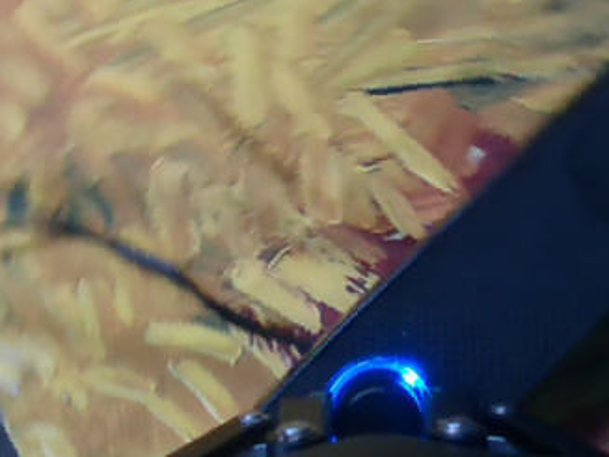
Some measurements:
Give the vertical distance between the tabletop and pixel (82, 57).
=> 0.0 cm
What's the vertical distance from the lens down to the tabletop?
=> 31.8 cm
